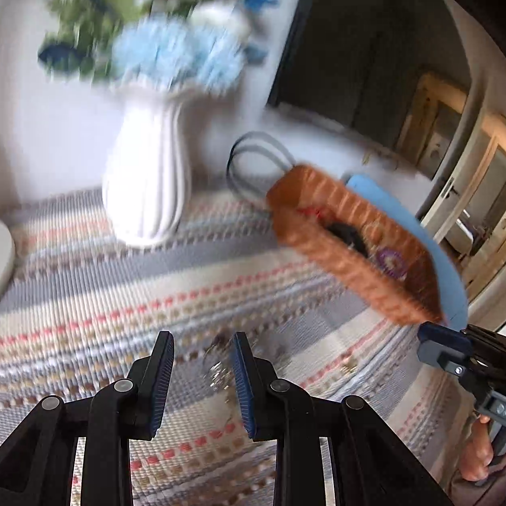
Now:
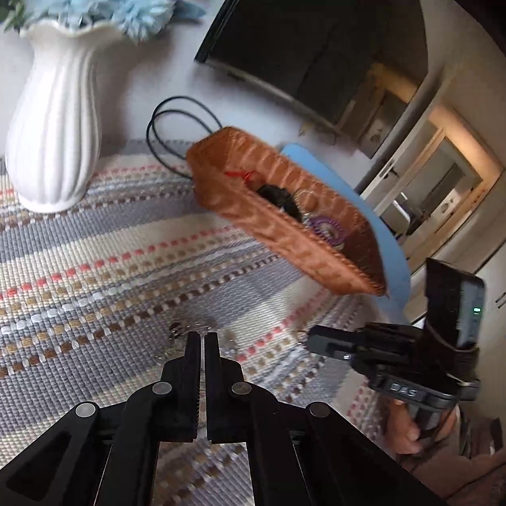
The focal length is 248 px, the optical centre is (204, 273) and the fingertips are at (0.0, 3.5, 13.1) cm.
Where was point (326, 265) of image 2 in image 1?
[389, 297]
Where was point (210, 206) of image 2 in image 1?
[288, 243]
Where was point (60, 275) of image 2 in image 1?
[159, 303]
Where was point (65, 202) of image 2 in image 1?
[160, 237]
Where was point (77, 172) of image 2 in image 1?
[172, 212]
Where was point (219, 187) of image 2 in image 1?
[295, 224]
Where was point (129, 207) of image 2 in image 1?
[217, 243]
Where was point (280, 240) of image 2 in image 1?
[350, 274]
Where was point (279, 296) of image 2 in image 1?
[346, 326]
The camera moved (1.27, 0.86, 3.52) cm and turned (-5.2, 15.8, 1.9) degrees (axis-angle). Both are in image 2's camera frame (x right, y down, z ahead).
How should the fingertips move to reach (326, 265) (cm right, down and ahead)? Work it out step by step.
Same point in image 1: (389, 297)
Lens distortion: too large to triangulate
Estimated depth ≈ 25.8 cm
Right of the camera ≈ 14.0 cm
Down from the camera ≈ -1.0 cm
From the fingertips = (right, down, depth) − fingertips = (14.0, -1.0, 25.8) − (0.0, 3.5, 13.1) = (14.0, -4.5, 12.7) cm
Would the fingertips close on that exact spot? no
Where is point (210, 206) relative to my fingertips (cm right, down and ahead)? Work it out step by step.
Same point in image 1: (288, 243)
Lens distortion: small
With the camera's turn undone = (288, 243) rotated by (5.2, -15.8, -1.9) degrees = (216, 220)
Parallax in y = 220 − 206 = 14 px
Pixels from centre = 220 − 273 = -53 px
Depth = (focal length × move down − pixels from centre × move ahead) ÷ parallax = (248 × 0.86 − (-53) × 3.52) ÷ 14 = (213.28 − (-186.56)) ÷ 14 = 399.84 ÷ 14 = 28.6 cm
Right of the camera ≈ 0.8 cm
Down from the camera ≈ -7.9 cm
From the fingertips = (right, down, depth) − fingertips = (0.8, -7.9, 28.6) − (0.0, 3.5, 13.1) = (0.8, -11.4, 15.5) cm
Would the fingertips close on that exact spot? no
